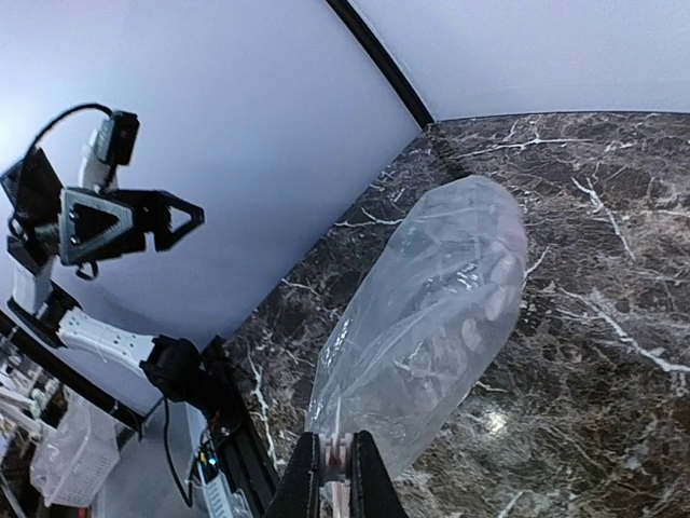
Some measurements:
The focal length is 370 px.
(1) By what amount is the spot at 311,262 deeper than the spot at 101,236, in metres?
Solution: The spot at 311,262 sits 0.476 metres further back.
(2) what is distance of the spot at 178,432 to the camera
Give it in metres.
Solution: Looks like 0.600 metres.
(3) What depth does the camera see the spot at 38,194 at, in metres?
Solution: Roughly 0.294 metres from the viewpoint.
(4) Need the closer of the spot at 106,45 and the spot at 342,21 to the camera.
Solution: the spot at 106,45
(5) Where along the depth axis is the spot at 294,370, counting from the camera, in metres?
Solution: I'd say 0.526 metres.
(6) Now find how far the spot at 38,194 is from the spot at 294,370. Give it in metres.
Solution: Straight line: 0.411 metres.
